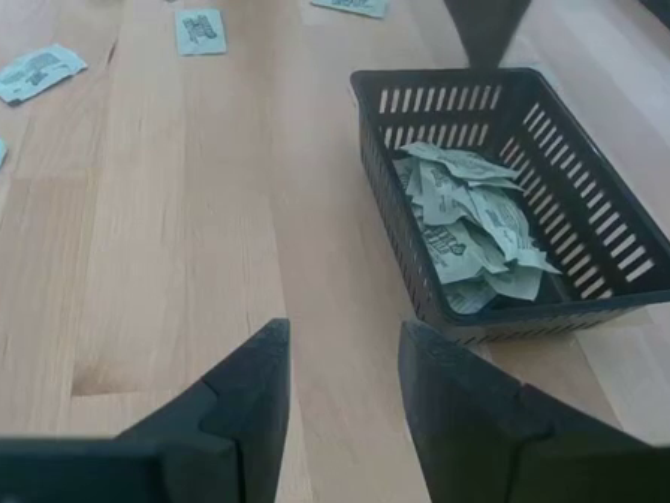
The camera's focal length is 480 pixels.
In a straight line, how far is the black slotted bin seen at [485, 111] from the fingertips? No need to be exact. 23 cm
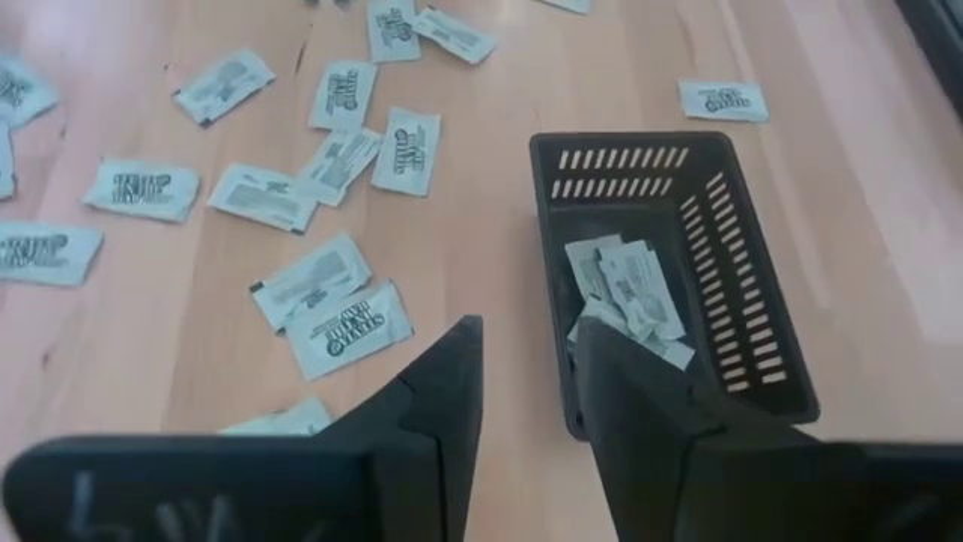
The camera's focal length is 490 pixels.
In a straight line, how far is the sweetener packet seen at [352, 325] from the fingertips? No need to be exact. 18 cm
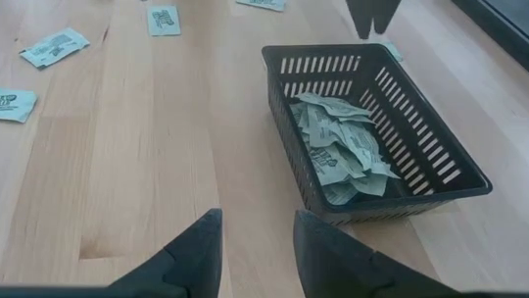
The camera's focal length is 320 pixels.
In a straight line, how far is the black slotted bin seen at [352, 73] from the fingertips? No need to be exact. 23 cm
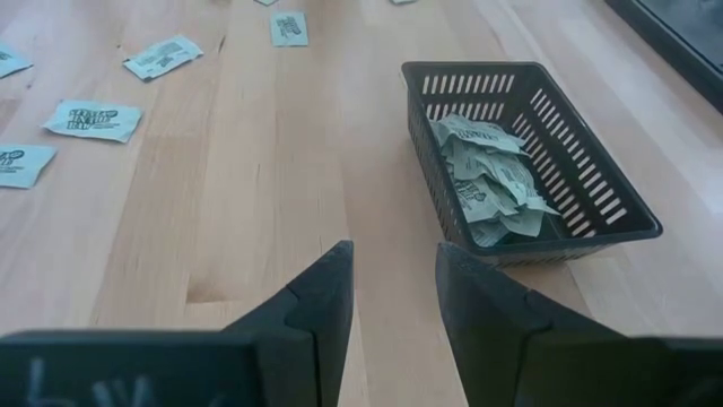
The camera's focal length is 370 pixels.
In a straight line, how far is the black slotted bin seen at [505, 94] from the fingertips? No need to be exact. 23 cm
